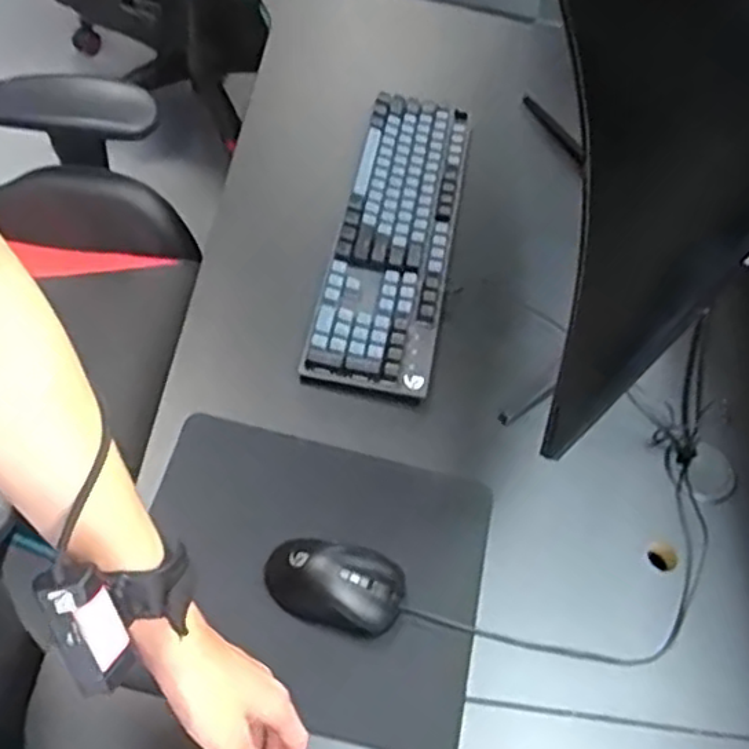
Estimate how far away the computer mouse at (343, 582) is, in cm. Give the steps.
Endpoints: (265, 563), (402, 604)
Physical span: about 12.2 cm
Span in the image = sqrt((402 - 265)^2 + (604 - 563)^2) = 143 px
Focal length: about 800 px
Distance from the camera = focal length * physical span / span in the image = 800 * 12.2 / 143 = 68.3 cm
